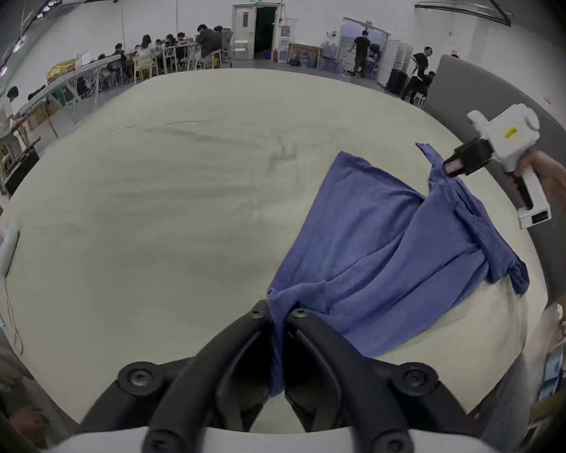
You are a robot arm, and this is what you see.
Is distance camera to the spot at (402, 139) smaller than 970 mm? Yes
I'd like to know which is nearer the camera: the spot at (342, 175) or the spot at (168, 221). The spot at (168, 221)
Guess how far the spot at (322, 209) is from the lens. 245 mm
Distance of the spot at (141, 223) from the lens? 196 mm
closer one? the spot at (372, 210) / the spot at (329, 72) The spot at (372, 210)
